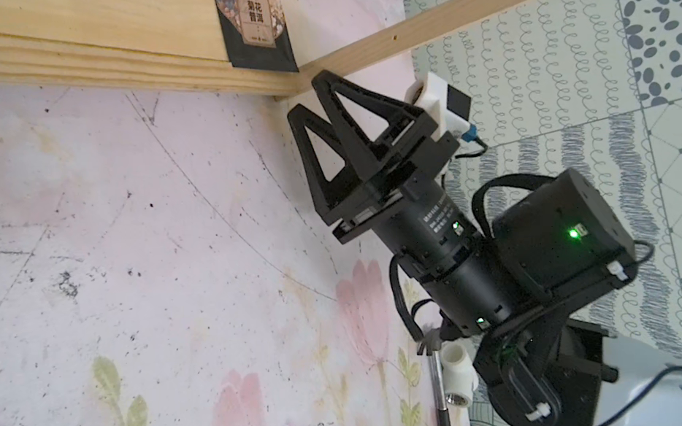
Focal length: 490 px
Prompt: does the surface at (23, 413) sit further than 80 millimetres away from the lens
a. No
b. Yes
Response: b

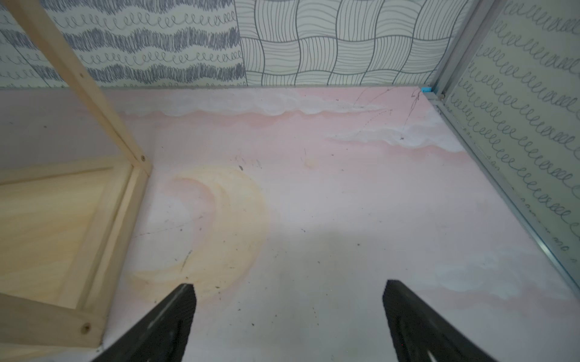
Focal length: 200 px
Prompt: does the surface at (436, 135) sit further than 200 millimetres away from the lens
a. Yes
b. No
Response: a

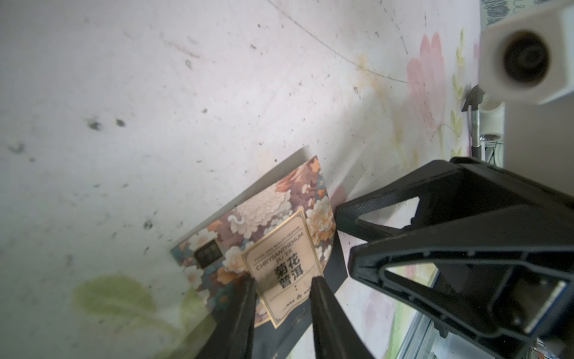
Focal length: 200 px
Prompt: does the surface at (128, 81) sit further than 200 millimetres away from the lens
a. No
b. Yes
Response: a

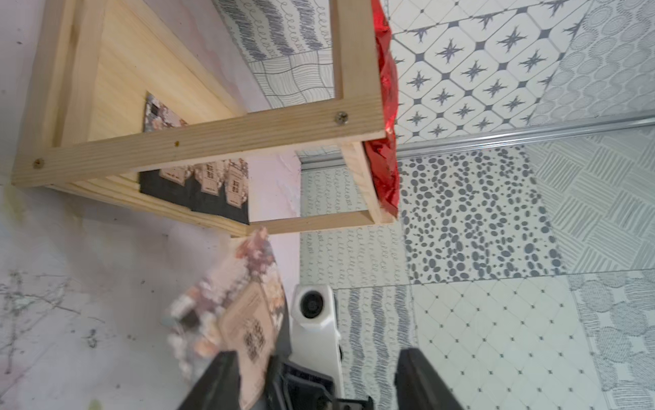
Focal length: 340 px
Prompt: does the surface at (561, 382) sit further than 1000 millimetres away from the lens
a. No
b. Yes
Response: a

